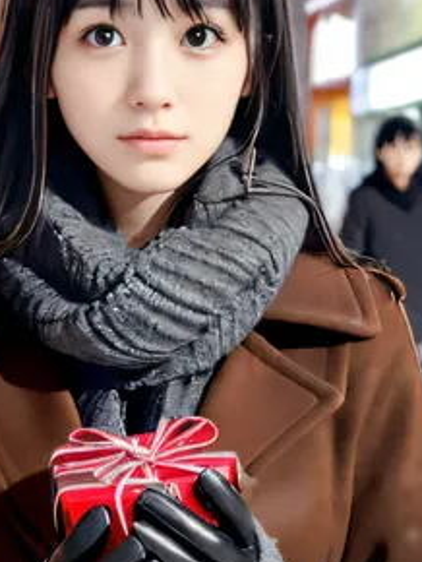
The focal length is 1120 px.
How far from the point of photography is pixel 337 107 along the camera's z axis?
1870 cm

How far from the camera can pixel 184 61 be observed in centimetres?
107

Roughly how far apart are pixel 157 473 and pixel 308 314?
0.32m

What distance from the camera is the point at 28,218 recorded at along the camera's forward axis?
109 cm

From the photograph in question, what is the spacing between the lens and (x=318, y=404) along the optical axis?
1.11m

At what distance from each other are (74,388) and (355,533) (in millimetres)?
328

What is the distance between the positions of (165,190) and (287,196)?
0.39 feet

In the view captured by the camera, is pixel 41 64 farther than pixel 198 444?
Yes

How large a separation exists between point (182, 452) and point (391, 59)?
1359cm

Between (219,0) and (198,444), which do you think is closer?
(198,444)

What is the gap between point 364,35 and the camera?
48.5 ft

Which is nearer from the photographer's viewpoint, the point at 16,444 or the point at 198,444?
the point at 198,444

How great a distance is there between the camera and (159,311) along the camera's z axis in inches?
39.6

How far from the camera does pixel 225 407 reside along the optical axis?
1090mm

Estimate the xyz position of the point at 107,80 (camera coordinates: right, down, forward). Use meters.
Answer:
(-0.10, -0.18, 1.06)

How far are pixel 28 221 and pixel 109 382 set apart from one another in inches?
7.0

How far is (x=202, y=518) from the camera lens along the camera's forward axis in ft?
2.83

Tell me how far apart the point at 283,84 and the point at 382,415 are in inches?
13.7

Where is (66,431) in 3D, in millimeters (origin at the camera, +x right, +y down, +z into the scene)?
(-140, 145, 1077)

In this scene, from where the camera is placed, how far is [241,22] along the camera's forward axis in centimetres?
109

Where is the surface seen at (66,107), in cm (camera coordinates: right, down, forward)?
(-14, -16, 109)
